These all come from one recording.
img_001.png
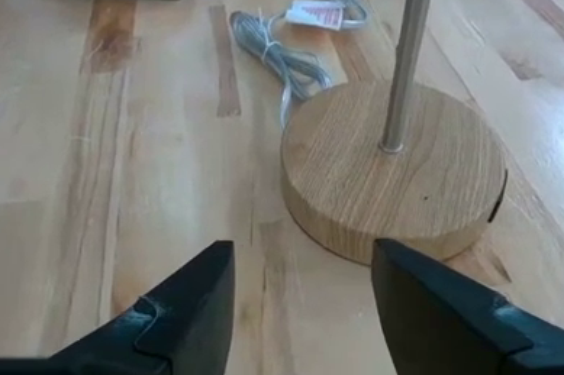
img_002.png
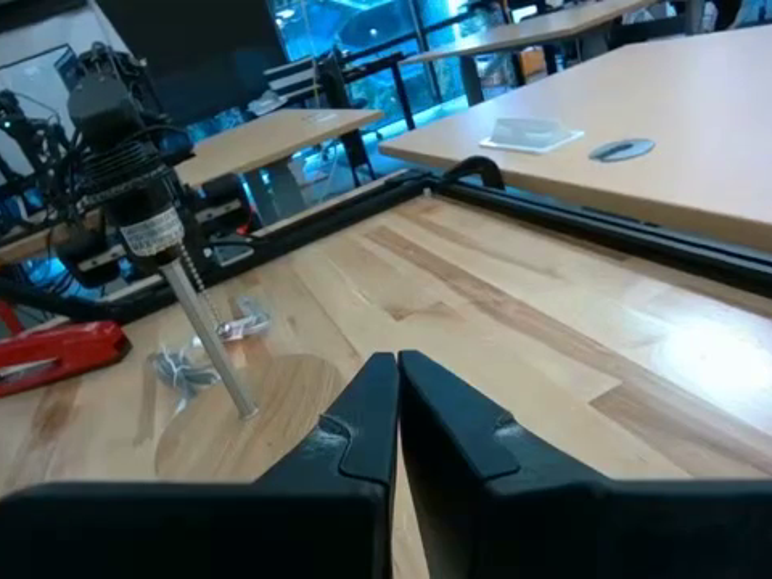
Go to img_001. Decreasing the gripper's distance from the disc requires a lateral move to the right.
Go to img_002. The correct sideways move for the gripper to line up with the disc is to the left.
